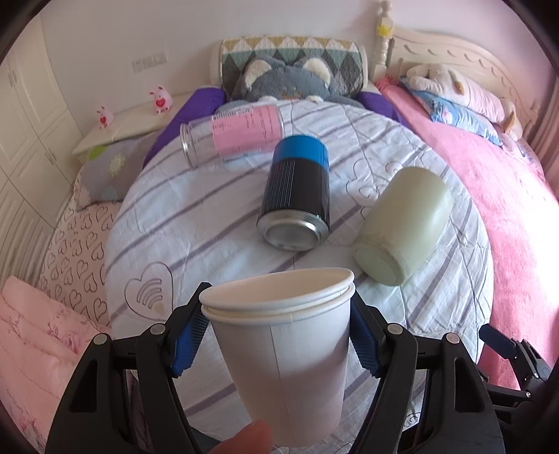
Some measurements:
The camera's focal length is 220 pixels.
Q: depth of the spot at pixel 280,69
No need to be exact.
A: 70cm
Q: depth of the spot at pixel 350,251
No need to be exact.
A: 21cm
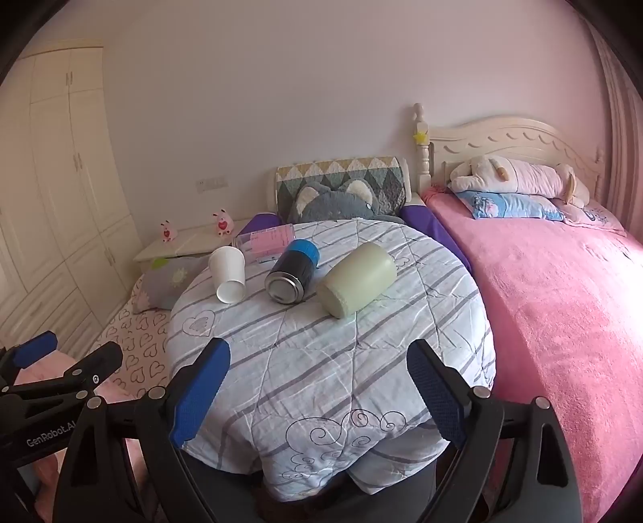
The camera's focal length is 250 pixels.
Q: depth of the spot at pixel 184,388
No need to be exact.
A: 7cm
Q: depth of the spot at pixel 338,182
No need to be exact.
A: 117cm
